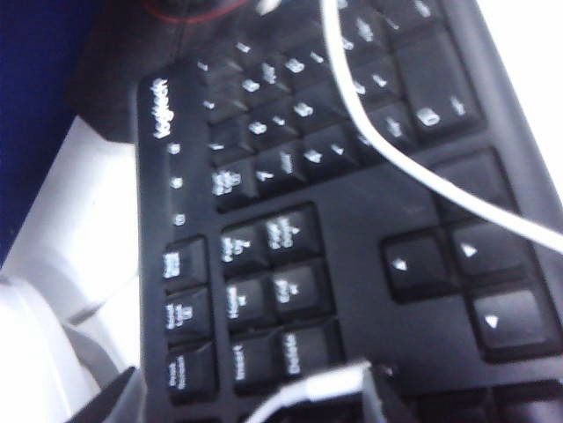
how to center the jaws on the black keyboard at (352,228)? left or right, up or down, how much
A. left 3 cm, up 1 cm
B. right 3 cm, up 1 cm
B. right 3 cm, up 1 cm
